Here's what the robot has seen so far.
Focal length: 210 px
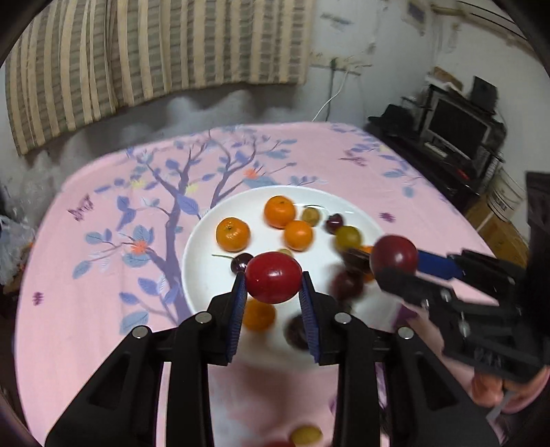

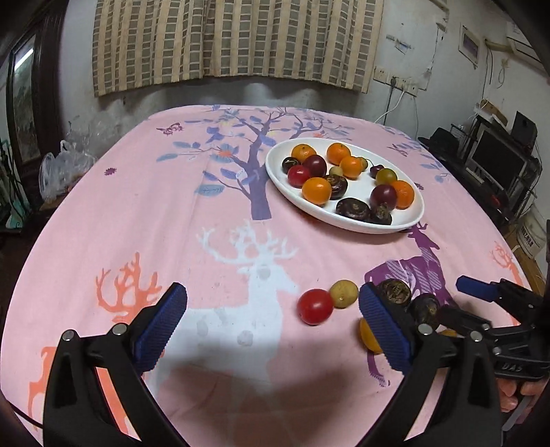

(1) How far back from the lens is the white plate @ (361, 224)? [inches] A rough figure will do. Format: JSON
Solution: {"estimate_in": 8}
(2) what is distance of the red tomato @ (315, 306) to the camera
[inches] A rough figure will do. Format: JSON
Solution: {"estimate_in": 6}
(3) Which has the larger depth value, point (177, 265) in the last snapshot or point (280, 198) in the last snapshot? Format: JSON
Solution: {"estimate": "point (280, 198) in the last snapshot"}
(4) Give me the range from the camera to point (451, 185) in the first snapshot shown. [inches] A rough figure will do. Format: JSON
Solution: {"estimate_in": 28}
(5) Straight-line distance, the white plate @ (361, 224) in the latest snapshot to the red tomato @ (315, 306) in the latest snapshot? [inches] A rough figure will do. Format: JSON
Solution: {"estimate_in": 4}
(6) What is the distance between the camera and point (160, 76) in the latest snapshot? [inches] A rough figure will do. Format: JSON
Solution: {"estimate_in": 26}
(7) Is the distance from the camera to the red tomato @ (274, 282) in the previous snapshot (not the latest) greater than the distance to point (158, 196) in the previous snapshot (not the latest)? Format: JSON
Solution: {"estimate": false}
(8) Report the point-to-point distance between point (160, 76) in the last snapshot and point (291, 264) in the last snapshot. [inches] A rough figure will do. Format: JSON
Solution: {"estimate_in": 38}
